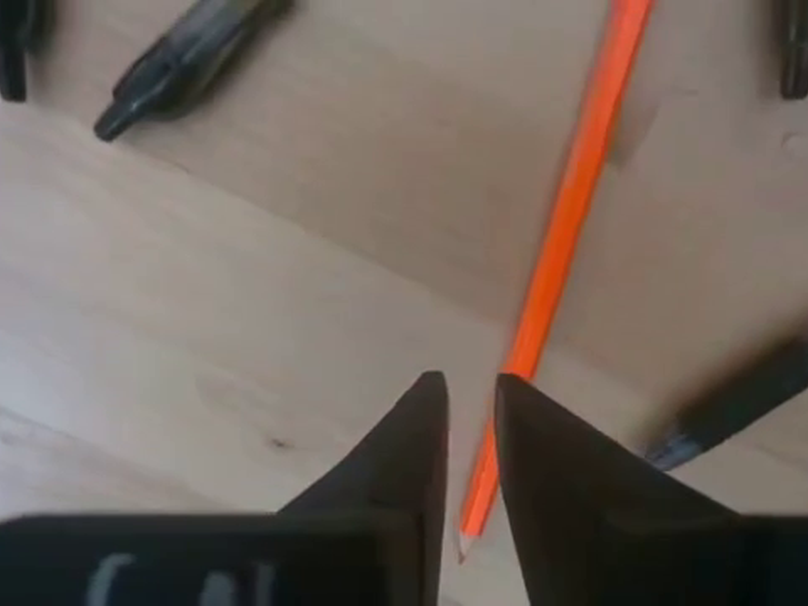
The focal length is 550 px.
<question>So is the orange pencil at (556, 253) left of the fingers, or right of them?
A. right
B. left</question>
<answer>A</answer>
<question>After going 7 cm forward, am I still short of the orange pencil at (556, 253)?
A. Yes
B. No</question>
<answer>B</answer>
<question>Vertical misalignment, gripper frame, to the orange pencil at (556, 253): how much and which way in centimeters?</question>
<answer>1.8 cm up</answer>
